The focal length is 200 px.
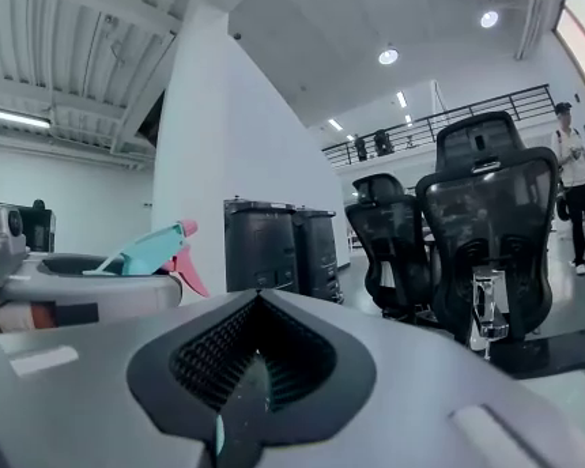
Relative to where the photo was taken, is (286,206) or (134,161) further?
(134,161)

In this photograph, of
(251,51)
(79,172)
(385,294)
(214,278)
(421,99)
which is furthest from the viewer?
(421,99)

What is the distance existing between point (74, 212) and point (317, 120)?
23.313ft

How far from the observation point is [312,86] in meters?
5.383

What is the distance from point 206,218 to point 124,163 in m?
3.700

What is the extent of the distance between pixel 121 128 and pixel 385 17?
559.8 centimetres

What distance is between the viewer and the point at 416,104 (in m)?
4.959

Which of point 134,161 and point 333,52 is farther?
point 333,52

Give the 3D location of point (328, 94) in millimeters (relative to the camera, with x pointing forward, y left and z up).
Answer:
(5548, -1260, 4318)

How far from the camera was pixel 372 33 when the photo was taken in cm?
327.9

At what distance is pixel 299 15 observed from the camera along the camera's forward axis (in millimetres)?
2961

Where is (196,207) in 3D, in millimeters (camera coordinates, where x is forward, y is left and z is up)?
(780, 392, 100)

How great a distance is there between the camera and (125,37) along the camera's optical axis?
942mm

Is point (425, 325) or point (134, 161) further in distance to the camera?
point (134, 161)

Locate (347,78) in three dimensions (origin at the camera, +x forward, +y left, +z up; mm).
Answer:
(4879, -1752, 4416)

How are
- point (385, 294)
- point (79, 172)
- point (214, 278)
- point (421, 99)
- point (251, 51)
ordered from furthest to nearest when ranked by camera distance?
point (421, 99) > point (251, 51) > point (79, 172) > point (385, 294) > point (214, 278)

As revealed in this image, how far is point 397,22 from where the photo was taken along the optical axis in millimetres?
2874

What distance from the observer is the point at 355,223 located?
1312 millimetres

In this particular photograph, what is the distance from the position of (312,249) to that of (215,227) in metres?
1.085

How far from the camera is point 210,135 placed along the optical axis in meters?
0.833

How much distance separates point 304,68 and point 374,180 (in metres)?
5.539

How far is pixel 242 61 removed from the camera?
2181mm

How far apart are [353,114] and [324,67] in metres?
2.052
